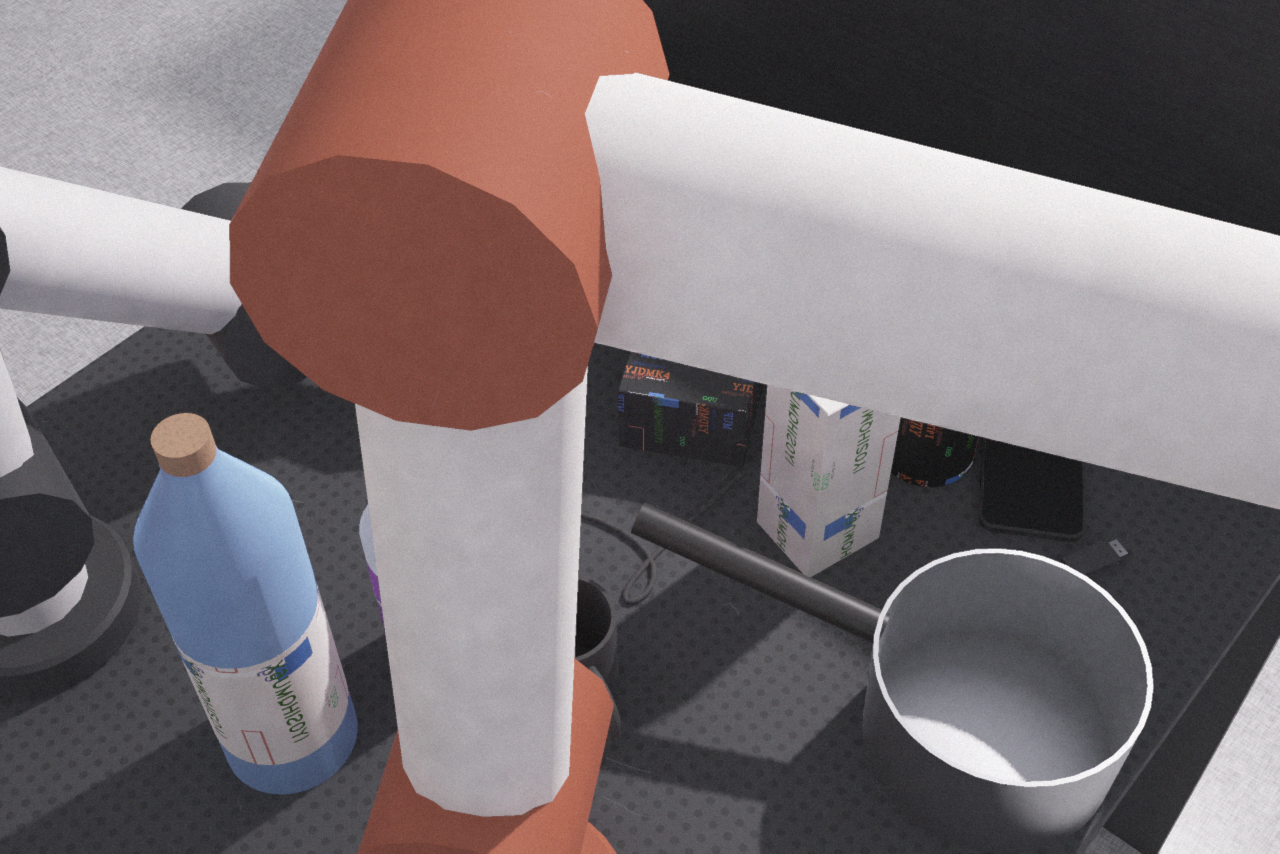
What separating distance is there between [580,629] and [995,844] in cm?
30.3

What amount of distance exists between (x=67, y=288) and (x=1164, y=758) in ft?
3.85

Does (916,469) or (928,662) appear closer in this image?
(928,662)

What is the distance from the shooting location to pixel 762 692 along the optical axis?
1.05 m

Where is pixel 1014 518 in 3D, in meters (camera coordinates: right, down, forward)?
(0.274, 0.067, 1.129)

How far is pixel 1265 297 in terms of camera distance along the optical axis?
1.485 feet

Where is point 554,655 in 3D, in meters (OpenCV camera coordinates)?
(-0.036, 0.096, 0.649)

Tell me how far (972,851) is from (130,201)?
0.67m

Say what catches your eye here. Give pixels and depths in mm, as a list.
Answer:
- box (823,476): 1018 mm
- plug (1095,558): 1103 mm

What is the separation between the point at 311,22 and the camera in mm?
2737

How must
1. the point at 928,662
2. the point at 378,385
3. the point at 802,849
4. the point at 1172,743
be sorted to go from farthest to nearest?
the point at 1172,743, the point at 928,662, the point at 802,849, the point at 378,385

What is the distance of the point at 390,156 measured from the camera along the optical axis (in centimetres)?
40.1

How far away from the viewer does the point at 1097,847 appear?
1714 mm

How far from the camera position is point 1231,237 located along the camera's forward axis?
465 millimetres

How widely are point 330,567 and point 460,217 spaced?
74.6 cm

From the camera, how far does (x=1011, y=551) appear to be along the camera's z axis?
100.4 cm

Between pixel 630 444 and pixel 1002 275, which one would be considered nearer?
pixel 1002 275

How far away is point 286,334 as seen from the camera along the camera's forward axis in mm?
461
